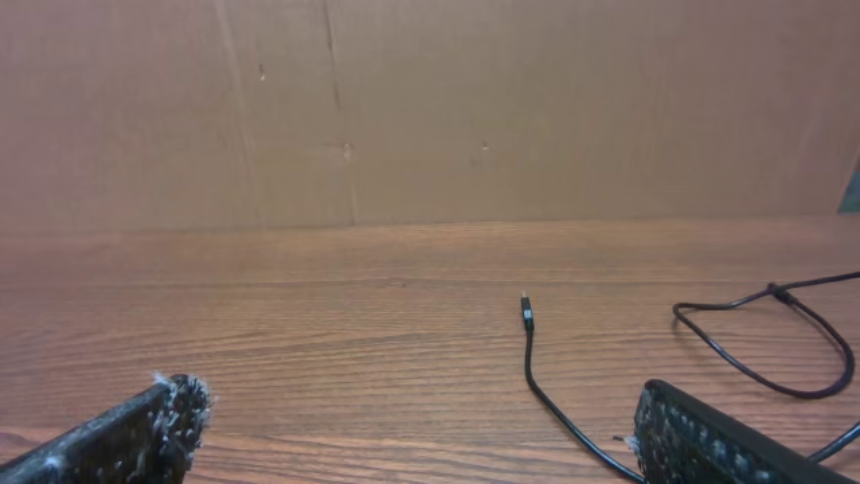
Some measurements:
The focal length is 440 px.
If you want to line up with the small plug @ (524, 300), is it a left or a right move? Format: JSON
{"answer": "right"}
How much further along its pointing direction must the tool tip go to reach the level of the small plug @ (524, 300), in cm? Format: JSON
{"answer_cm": 30}
